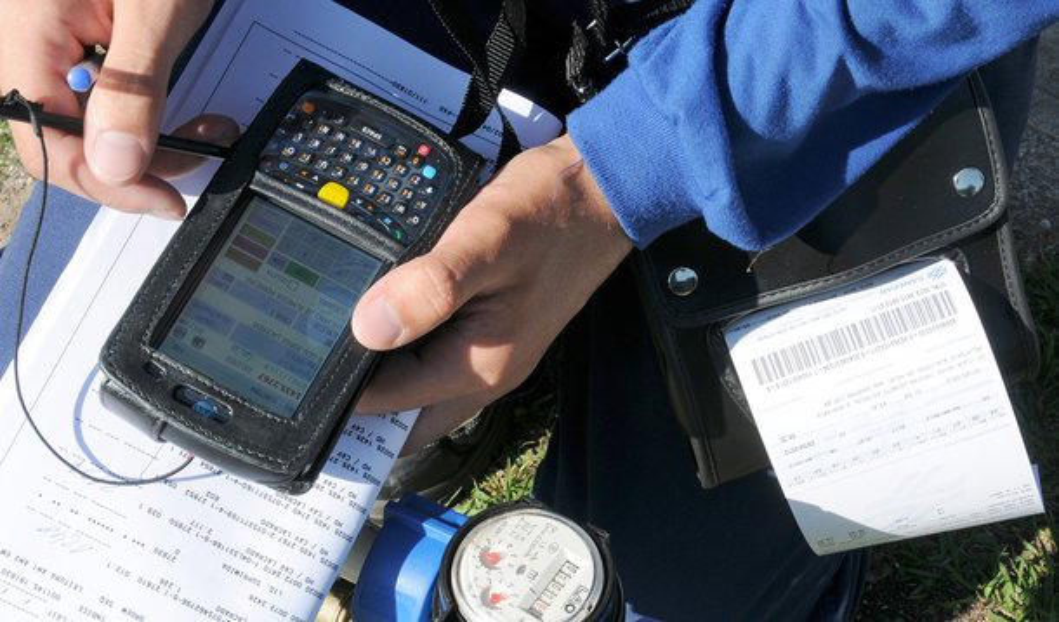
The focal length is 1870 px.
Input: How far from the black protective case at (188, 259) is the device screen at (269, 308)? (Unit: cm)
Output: 3.7
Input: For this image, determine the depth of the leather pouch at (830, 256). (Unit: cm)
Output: 78.4
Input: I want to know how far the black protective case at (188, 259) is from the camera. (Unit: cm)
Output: 72.7
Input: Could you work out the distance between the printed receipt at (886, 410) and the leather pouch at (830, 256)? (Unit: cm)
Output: 6.9
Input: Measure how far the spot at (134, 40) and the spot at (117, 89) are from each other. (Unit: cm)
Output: 2.3
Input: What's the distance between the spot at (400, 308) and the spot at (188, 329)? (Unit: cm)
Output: 8.4
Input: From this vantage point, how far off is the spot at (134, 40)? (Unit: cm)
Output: 74.0
